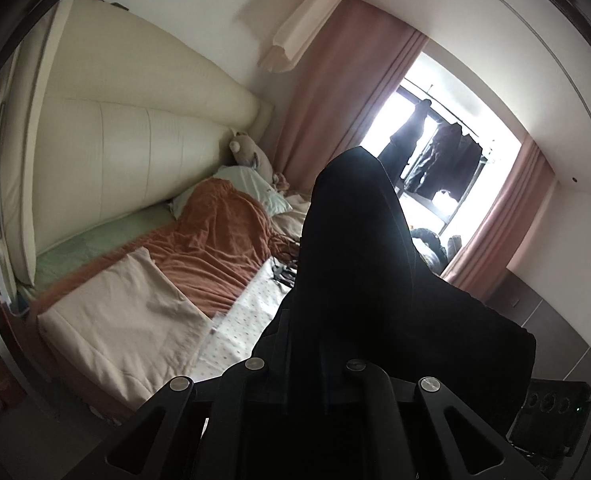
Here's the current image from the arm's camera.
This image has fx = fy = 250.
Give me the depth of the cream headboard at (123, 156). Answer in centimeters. The depth is 53.4cm.
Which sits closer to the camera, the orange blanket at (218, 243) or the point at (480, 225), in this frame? Closer: the orange blanket at (218, 243)
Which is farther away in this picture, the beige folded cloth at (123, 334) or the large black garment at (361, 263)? I think the beige folded cloth.
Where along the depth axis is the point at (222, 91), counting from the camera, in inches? The depth is 36.9in.
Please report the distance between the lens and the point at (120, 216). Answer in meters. I'd estimate 0.667m.
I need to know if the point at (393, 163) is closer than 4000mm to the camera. Yes.
